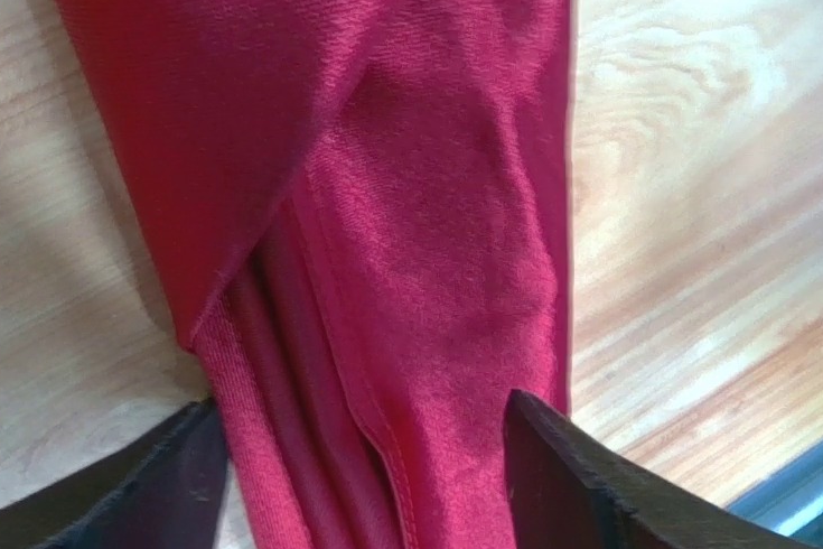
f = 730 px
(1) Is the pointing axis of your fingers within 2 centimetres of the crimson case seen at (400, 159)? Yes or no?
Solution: no
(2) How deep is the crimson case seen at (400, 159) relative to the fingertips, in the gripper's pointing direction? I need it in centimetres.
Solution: approx. 3.3 centimetres
